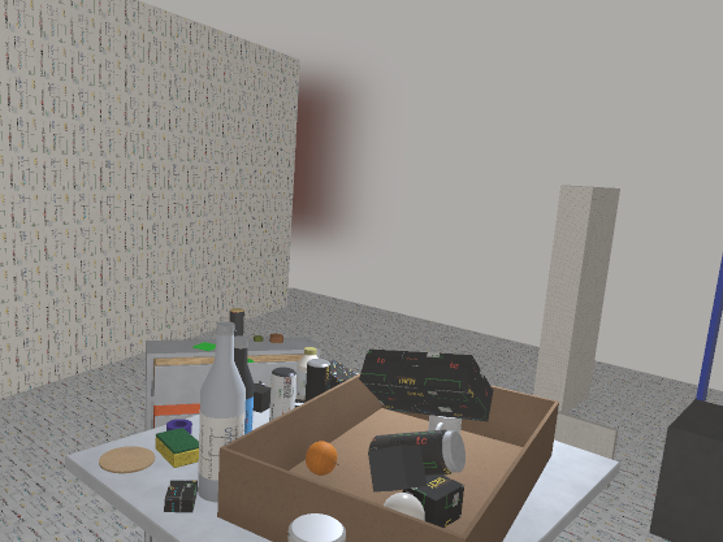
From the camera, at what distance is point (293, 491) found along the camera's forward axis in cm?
88.5

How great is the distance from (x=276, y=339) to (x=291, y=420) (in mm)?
1185

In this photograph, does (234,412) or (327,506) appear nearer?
(327,506)

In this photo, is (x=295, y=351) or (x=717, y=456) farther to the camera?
(x=717, y=456)

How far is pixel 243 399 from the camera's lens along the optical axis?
1.01m

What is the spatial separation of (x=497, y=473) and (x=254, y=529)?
1.662ft

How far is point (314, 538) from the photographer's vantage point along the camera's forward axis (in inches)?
29.54

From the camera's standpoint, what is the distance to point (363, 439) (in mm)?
1295

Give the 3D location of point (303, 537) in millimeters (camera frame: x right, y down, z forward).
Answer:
(-72, 334, 751)

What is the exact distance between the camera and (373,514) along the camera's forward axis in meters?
0.82

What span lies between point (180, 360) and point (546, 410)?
134.8cm

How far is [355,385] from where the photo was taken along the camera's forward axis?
133.6cm

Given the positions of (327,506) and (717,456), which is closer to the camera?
(327,506)

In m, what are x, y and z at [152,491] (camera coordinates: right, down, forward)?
(-0.359, 0.382, 1.018)

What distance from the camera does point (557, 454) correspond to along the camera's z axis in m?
1.32

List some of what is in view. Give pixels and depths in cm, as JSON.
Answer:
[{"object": "sponge", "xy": [177, 447], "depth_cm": 111.4}, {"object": "box", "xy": [428, 384], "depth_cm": 112.3}]

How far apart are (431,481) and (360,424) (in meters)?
0.37

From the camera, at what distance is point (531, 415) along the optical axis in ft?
4.32
